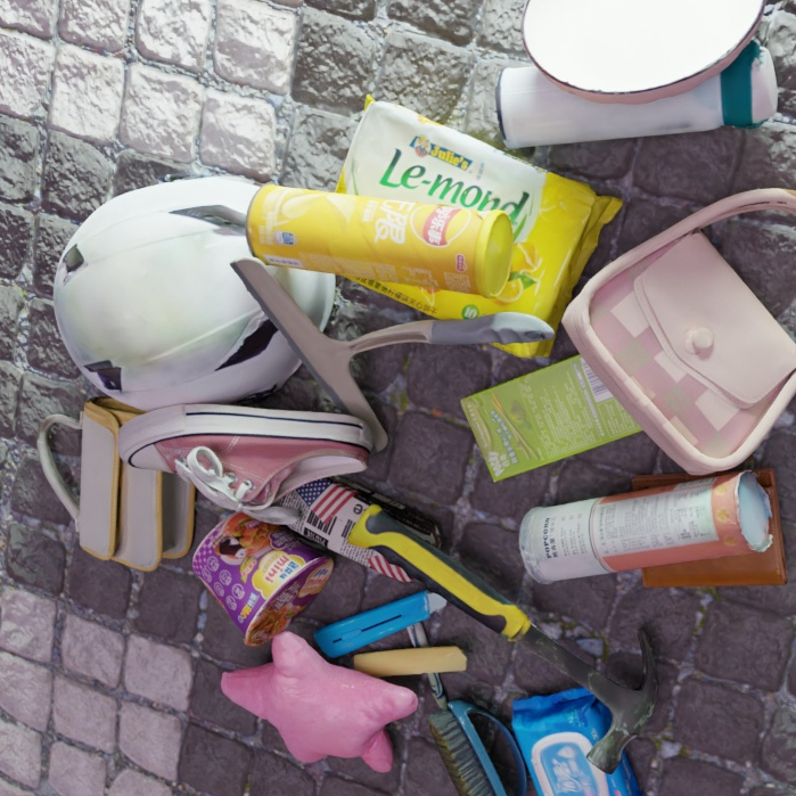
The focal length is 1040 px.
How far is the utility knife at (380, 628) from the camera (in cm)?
103.6
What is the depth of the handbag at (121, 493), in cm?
107.0
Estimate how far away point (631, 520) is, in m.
0.868
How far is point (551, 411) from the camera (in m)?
0.939
